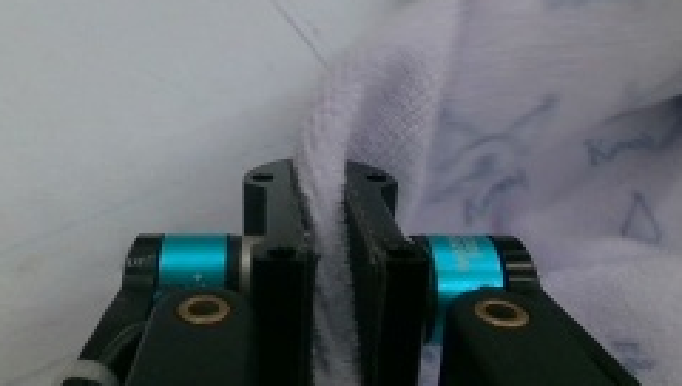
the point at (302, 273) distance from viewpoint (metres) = 0.079
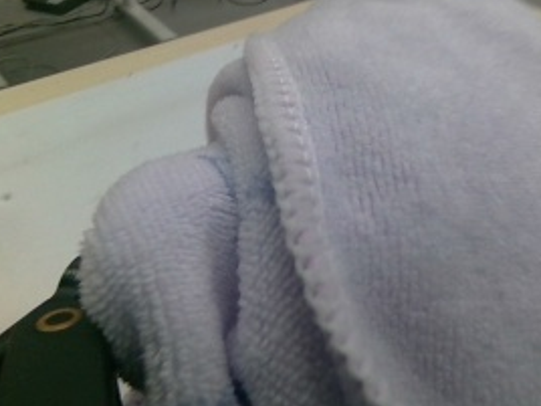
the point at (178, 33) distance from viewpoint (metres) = 1.862
